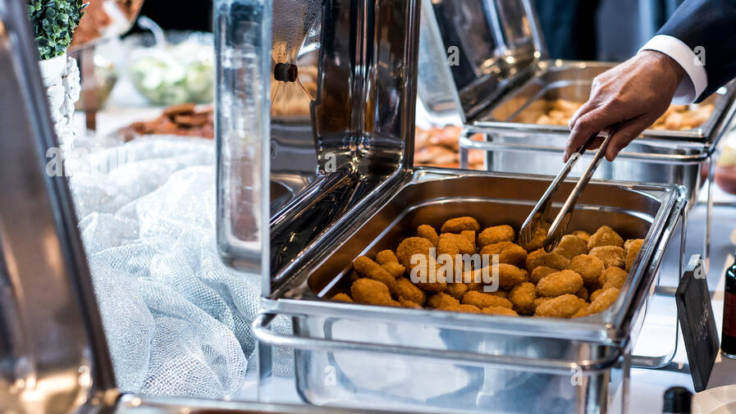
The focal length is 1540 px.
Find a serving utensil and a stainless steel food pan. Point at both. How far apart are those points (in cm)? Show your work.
Serving utensil: pixel (571, 200), depth ≈ 183.3 cm
Stainless steel food pan: pixel (466, 342), depth ≈ 149.3 cm
Gap across the image ≈ 20.5 cm
Depth gap = 183.3 - 149.3 = 34.0 cm
Total distance = √(gap across the image² + depth gap²) = √(20.5² + 34.0²) = 39.7 cm
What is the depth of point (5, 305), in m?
1.387
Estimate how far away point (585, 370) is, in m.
1.455
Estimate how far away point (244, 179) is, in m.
1.500
